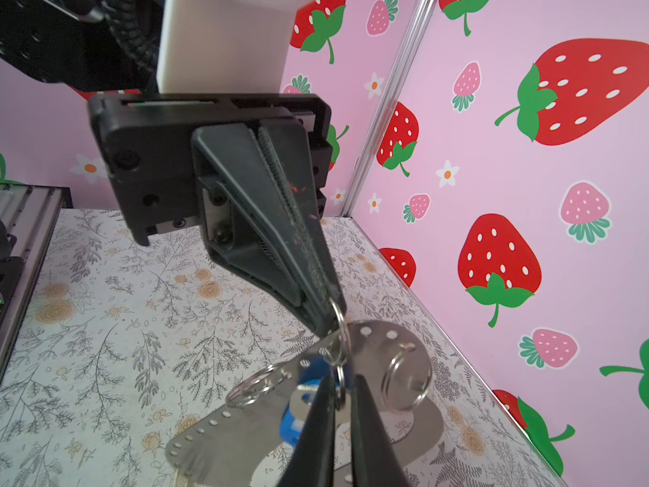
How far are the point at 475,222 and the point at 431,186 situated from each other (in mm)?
151

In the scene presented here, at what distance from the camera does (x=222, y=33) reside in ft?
0.332

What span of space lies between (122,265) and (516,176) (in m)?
0.772

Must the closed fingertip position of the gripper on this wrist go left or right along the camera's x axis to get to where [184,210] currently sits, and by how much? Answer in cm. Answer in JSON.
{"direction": "left", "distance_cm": 7.1}

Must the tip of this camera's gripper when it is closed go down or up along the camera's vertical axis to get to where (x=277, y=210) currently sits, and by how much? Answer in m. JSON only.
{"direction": "up", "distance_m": 0.060}

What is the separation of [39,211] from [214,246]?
0.644m

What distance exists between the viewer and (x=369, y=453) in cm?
6.3

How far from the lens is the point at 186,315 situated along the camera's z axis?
1.565 feet

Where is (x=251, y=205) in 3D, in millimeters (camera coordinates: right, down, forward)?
(-26, -13, 99)

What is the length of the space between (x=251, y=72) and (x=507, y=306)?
2.052 feet

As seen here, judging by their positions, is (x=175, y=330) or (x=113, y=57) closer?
(x=113, y=57)

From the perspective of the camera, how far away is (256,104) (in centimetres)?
12.9

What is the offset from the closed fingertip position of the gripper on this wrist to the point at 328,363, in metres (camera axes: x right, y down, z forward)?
(-0.004, -0.008, 0.005)

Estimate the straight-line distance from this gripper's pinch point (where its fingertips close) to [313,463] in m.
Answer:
0.035

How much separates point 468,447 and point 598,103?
57.9 cm

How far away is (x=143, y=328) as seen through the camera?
0.441 metres

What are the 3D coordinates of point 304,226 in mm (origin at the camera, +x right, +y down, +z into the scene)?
(-7, -6, 101)

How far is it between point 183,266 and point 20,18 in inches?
17.81

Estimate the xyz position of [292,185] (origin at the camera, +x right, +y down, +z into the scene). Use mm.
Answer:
(-12, -21, 106)

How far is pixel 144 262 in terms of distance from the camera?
21.11 inches

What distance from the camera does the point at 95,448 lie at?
324 mm

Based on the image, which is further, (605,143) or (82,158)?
(82,158)

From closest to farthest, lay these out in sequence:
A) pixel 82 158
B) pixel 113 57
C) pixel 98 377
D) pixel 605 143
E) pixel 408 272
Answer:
pixel 113 57
pixel 98 377
pixel 605 143
pixel 82 158
pixel 408 272

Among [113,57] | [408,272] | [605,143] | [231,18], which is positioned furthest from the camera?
[408,272]

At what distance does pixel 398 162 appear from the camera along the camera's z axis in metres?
0.793

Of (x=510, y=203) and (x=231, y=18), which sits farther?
(x=510, y=203)

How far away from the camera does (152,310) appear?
0.468 m
